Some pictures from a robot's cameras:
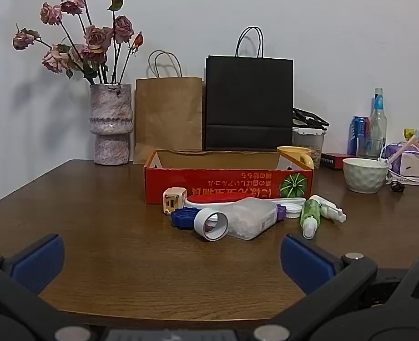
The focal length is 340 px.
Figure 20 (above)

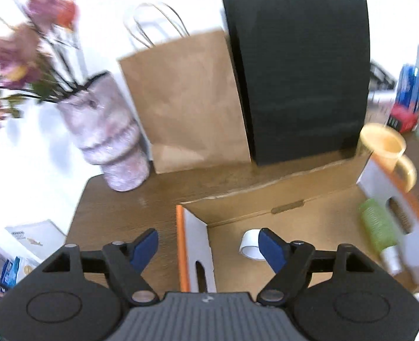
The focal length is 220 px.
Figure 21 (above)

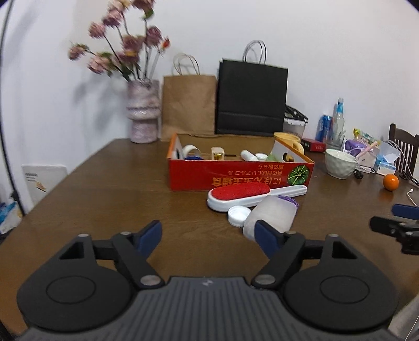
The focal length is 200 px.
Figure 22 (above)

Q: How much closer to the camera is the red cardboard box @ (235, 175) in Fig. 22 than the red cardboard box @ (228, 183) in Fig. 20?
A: 24.7cm
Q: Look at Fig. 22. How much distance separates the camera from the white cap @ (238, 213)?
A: about 31.9cm
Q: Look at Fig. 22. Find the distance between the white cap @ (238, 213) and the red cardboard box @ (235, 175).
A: about 10.5cm
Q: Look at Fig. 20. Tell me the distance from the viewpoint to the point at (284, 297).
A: about 34.9cm
